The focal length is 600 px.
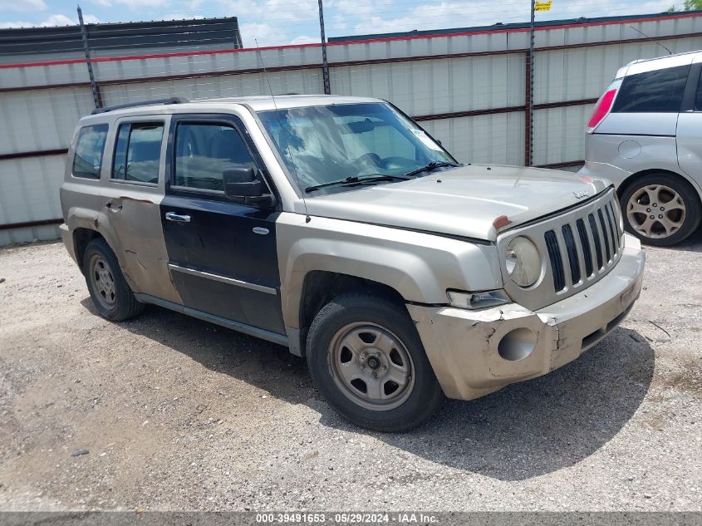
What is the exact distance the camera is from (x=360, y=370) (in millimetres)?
3482

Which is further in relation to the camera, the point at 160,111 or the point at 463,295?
the point at 160,111

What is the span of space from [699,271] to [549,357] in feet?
12.4

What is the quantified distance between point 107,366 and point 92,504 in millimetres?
1834

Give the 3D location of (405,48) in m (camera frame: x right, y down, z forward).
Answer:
(0.95, -3.71, 10.38)

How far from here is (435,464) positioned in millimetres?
3145

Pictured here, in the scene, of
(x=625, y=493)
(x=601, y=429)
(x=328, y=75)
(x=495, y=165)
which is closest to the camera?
(x=625, y=493)

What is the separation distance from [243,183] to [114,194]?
1.90 m

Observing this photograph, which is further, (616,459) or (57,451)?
(57,451)

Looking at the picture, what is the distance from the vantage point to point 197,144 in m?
4.31

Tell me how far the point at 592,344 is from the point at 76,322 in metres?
4.68

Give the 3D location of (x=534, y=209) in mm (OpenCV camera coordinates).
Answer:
(968, -280, 3166)

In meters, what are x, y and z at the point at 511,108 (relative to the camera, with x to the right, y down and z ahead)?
(2.99, -2.88, 11.20)

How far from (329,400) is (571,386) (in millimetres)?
1547

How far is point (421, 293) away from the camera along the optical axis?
2982 millimetres

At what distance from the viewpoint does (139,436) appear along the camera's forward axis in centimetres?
370

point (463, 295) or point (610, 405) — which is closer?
point (463, 295)

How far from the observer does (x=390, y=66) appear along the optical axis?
1041cm

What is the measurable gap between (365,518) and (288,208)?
1790 mm

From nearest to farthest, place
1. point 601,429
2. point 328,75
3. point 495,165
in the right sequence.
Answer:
point 601,429, point 495,165, point 328,75

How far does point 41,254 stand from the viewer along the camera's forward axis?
29.6ft

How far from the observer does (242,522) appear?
284cm

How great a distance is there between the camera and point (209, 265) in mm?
4176
